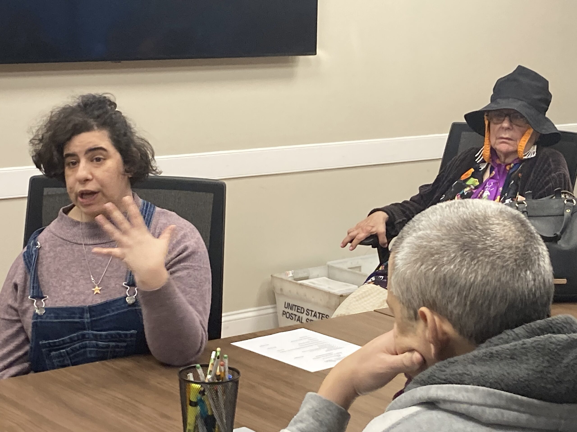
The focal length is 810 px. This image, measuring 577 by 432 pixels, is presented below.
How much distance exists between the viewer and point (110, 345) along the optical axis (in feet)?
5.61

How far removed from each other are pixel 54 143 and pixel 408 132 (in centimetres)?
253

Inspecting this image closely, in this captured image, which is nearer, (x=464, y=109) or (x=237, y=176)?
(x=237, y=176)

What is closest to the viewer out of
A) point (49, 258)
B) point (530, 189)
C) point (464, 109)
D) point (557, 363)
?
point (557, 363)

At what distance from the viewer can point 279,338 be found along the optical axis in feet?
5.75

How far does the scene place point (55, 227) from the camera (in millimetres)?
1871

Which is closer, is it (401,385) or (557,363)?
(557,363)

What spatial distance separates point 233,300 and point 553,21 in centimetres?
240

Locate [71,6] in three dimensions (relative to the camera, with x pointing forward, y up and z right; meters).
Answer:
(3.02, 0.78, -0.81)

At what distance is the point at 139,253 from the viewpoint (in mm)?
1468

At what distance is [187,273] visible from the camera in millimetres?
1729

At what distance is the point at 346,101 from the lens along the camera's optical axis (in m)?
3.88

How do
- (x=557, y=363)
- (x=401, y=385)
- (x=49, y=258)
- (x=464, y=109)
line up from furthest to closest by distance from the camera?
1. (x=464, y=109)
2. (x=49, y=258)
3. (x=401, y=385)
4. (x=557, y=363)

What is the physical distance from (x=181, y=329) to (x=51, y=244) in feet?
1.51

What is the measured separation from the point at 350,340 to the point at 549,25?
11.0ft

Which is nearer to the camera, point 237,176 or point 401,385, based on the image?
point 401,385

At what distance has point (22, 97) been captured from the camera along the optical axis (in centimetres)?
304

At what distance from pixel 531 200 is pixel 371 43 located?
168 centimetres

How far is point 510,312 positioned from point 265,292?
2929 mm

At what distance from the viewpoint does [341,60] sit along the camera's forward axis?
3.83 metres

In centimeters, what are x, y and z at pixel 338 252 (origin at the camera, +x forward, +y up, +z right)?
(401, -18, 24)

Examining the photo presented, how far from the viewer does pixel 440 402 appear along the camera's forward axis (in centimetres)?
88

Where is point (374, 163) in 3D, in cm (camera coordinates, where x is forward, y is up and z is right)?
(402, 26, 43)
